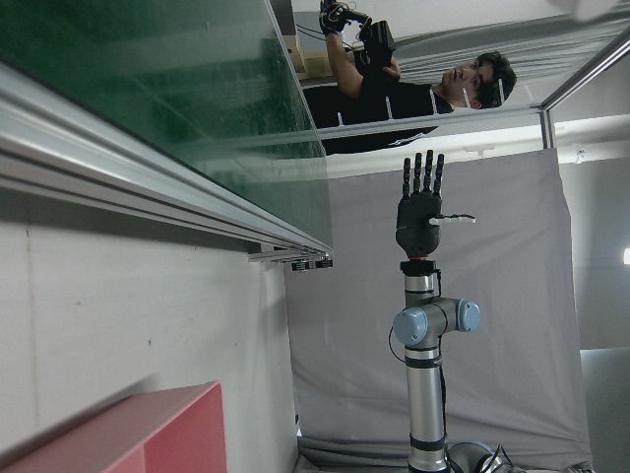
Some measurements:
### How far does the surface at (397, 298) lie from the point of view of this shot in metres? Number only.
1.52

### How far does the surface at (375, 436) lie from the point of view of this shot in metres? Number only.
1.52

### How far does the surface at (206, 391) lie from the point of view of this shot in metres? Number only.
0.50

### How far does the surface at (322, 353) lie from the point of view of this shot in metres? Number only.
1.54

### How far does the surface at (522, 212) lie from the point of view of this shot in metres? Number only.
1.48

